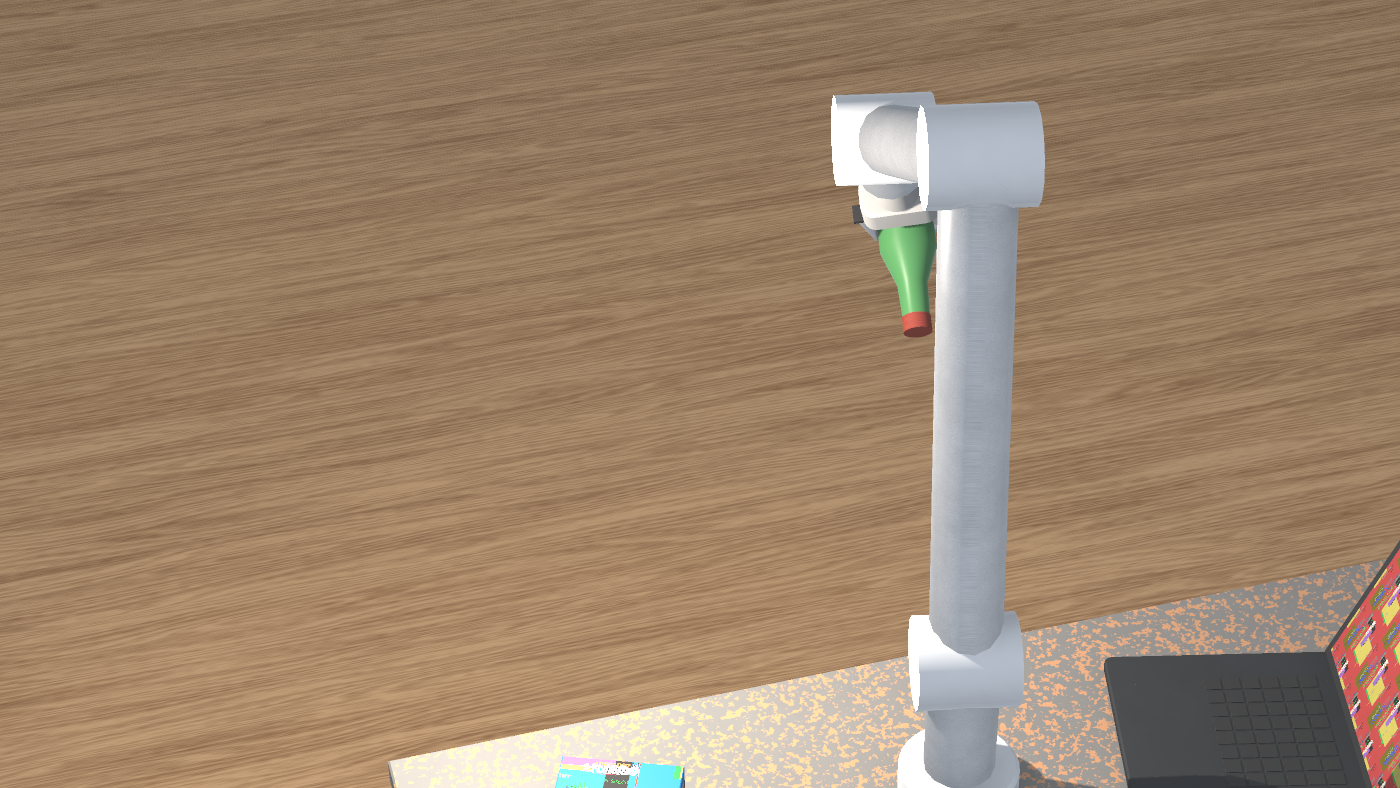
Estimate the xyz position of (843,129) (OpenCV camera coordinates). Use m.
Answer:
(0.137, -0.252, 2.577)

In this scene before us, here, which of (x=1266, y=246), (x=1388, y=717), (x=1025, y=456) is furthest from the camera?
(x=1266, y=246)

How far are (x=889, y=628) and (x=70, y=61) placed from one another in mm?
2233

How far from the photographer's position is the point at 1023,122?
2213 mm

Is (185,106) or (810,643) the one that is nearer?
(810,643)

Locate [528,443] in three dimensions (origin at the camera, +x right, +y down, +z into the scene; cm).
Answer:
(-27.2, 7.9, 429.0)

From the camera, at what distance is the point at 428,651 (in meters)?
3.909

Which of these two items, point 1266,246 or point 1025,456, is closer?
point 1025,456

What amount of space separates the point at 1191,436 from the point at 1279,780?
1.751 meters

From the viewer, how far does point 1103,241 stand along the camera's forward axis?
15.477 ft

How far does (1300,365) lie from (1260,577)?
54.3cm

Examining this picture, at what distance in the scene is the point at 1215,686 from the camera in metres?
2.672

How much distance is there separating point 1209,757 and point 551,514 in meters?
1.719

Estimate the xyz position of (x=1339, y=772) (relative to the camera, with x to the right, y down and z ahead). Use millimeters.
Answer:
(609, 361, 2577)

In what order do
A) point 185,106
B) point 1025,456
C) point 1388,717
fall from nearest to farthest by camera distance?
point 1388,717, point 1025,456, point 185,106

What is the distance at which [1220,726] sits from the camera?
262.8 centimetres

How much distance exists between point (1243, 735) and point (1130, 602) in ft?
4.453

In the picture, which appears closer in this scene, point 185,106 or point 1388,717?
point 1388,717

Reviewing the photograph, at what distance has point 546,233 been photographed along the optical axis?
4.762m

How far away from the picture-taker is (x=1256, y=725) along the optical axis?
2.628m

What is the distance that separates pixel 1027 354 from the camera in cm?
445.8

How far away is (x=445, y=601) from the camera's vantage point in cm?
399.4

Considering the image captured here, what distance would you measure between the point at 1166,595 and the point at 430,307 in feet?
4.491
